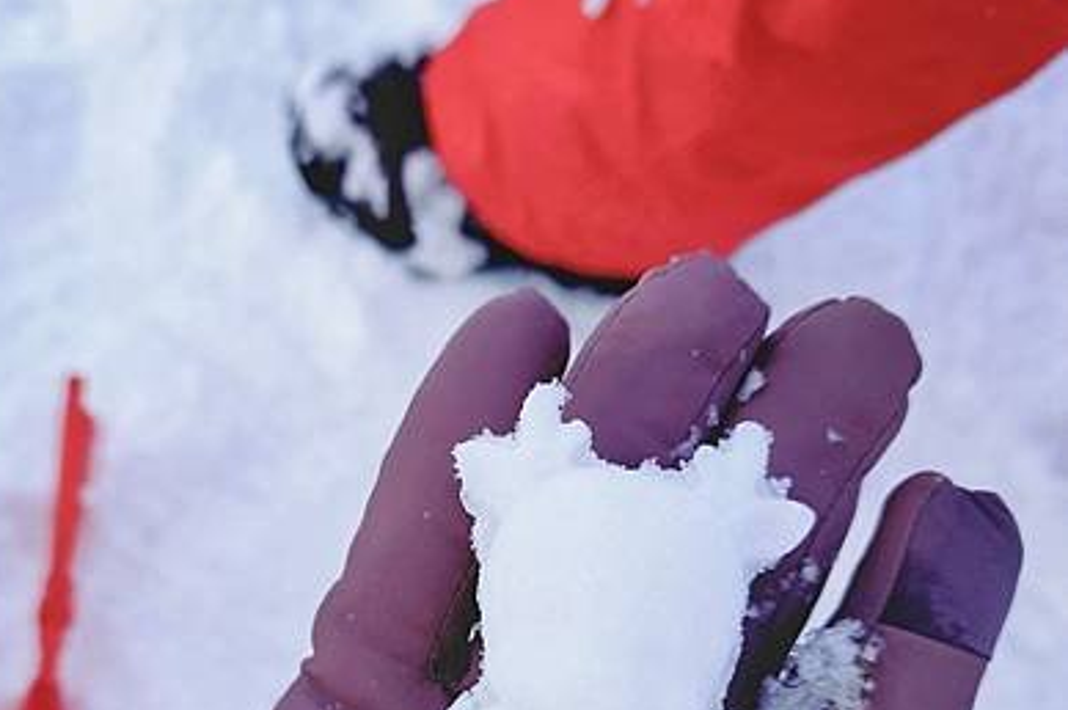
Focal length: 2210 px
the depth at the black snow boot? Answer in centimeters. Use a full sentence. Answer: Looking through the camera, the black snow boot is about 110.4 cm away.
